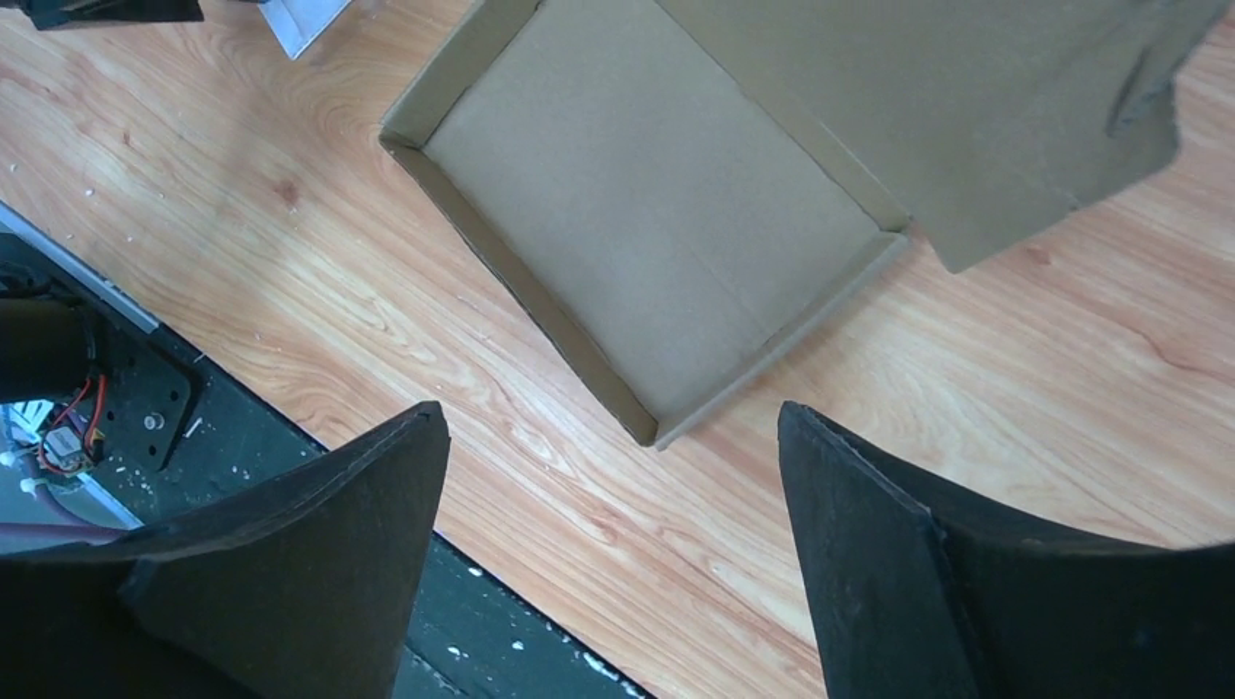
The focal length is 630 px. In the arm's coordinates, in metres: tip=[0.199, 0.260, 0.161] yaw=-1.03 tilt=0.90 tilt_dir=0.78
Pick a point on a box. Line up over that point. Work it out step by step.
Box: at (675, 153)
Going straight down, the gripper lands at: (693, 379)
Error right in the image ~ -0.008 m
Error up in the image ~ 0.104 m
Image right, in the arm's axes = (cos(yaw), sin(yaw)) = (cos(-1.03), sin(-1.03)) = (0.515, -0.857)
Image up, in the arm's axes = (-sin(yaw), cos(yaw)) = (0.857, 0.515)
Move = error right * image right + error up * image up = -0.008 * (0.515, -0.857) + 0.104 * (0.857, 0.515) = (0.085, 0.060) m
Goal = tip + move = (0.199, 0.260) + (0.085, 0.060) = (0.284, 0.320) m
Length of the move = sqrt(0.085**2 + 0.060**2) = 0.104 m
Lined up before the move (within 0.02 m)? 0.104 >= 0.02, so no
